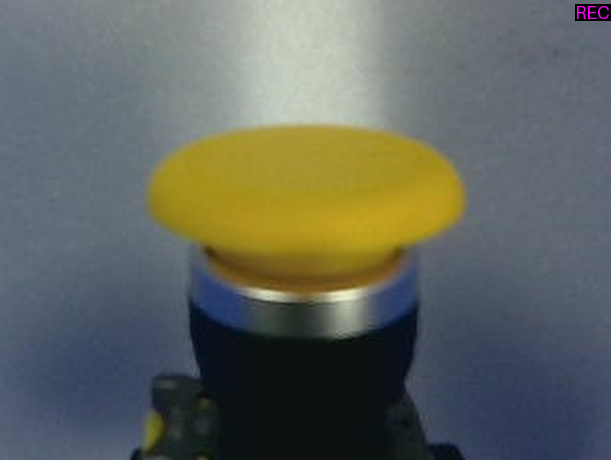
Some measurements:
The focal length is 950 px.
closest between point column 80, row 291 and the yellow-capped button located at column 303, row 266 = yellow-capped button located at column 303, row 266
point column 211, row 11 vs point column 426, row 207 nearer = point column 426, row 207
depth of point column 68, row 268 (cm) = 17.5
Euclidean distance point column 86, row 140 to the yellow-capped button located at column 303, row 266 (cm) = 6.9
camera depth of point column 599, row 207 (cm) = 17.7
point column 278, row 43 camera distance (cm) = 16.6
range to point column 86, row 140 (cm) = 16.8
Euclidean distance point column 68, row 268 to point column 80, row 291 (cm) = 0.5
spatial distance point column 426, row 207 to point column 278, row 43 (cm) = 5.8
